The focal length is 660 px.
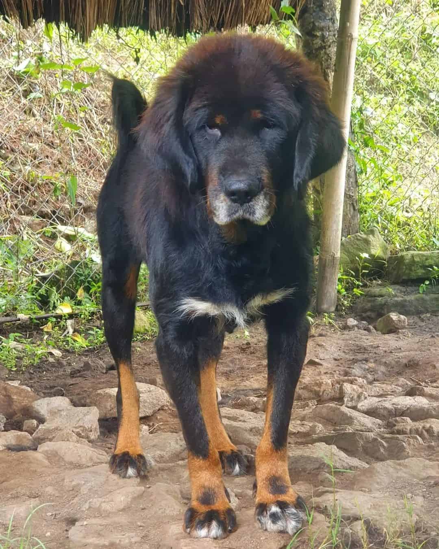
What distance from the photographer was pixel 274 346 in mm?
3043

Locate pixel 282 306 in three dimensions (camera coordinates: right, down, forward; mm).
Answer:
(290, 147, 3043)

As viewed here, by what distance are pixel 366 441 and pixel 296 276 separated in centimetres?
99

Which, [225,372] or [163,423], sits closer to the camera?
[163,423]

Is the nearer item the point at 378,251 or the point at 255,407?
the point at 255,407

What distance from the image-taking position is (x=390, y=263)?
6617 mm

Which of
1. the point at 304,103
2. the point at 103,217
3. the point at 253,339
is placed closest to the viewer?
the point at 304,103

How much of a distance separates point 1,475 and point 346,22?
14.1 ft

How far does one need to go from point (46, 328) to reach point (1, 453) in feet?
8.76

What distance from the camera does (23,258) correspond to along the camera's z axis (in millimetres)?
6266

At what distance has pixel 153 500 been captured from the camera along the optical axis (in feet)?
9.23

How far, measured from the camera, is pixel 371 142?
6.49m

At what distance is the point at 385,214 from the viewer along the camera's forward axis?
696cm

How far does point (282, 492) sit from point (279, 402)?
1.25 feet

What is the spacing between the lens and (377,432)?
353 centimetres

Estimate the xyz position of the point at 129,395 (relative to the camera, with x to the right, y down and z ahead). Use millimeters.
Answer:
(-498, 666, 3631)

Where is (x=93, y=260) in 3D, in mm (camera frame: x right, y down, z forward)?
(-1244, -134, 6496)

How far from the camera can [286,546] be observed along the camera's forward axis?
247 cm

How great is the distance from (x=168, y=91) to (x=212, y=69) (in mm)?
233

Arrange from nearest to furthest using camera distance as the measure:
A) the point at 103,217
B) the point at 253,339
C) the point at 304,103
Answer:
the point at 304,103 < the point at 103,217 < the point at 253,339

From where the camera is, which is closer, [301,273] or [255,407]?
[301,273]

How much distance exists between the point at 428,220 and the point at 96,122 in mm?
3734

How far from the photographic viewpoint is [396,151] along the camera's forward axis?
7.16 metres
